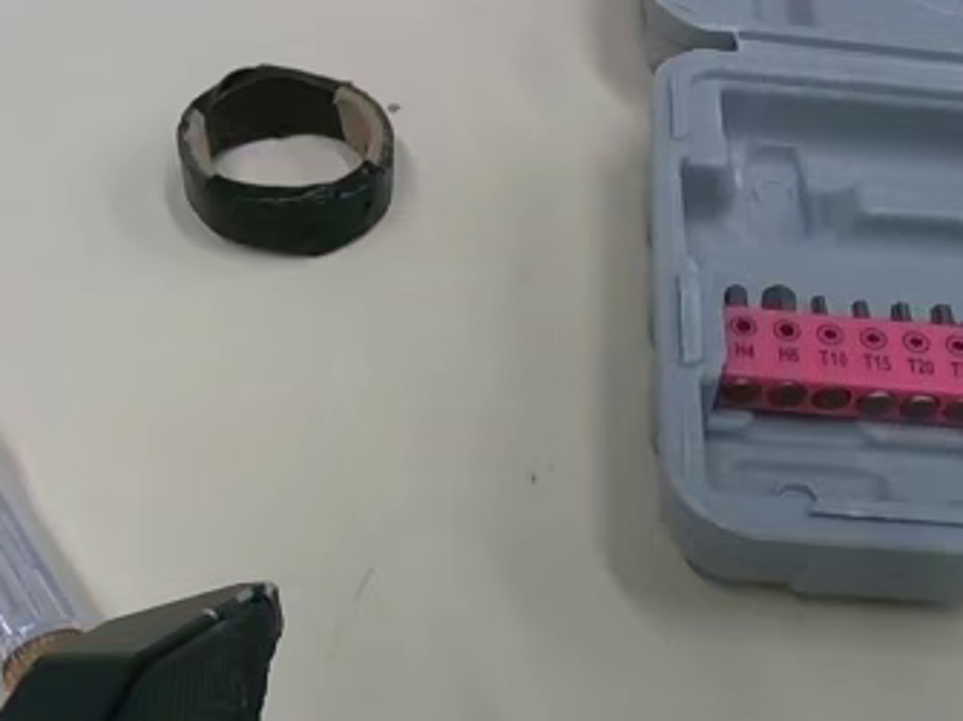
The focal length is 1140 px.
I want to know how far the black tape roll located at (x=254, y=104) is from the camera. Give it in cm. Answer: That's 23.4 centimetres.
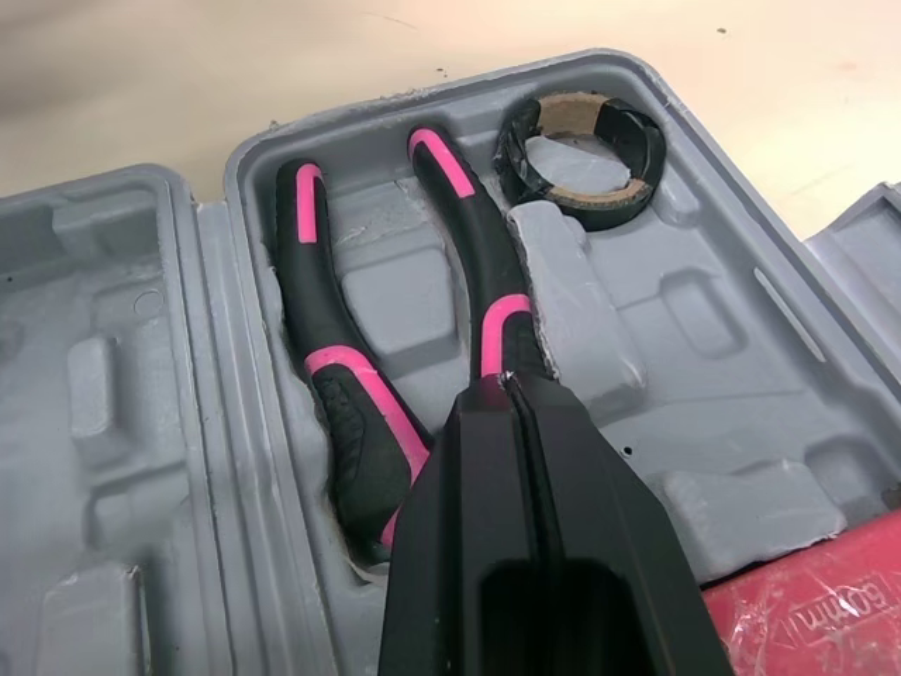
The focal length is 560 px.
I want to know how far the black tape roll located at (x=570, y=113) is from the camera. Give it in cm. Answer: That's 15.6 centimetres.
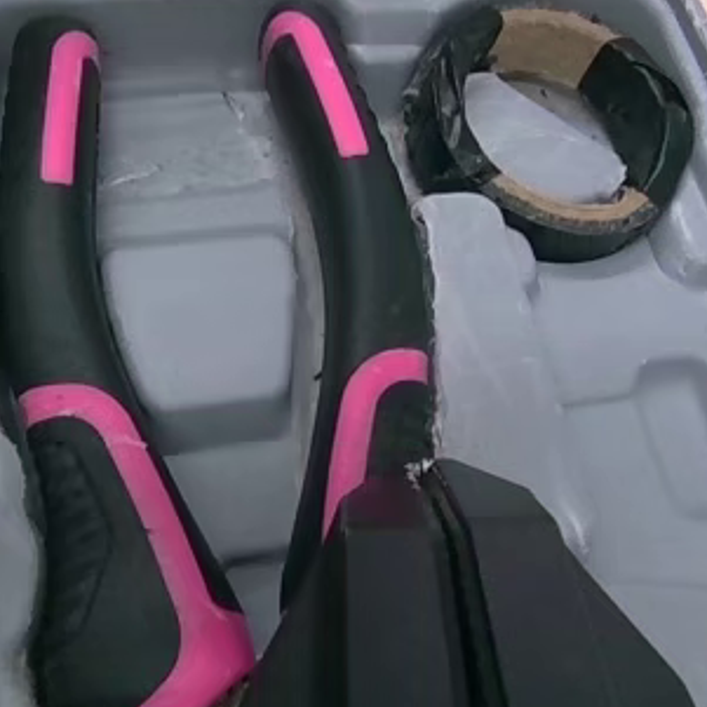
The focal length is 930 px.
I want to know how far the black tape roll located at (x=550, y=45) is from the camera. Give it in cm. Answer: That's 15.1 centimetres.
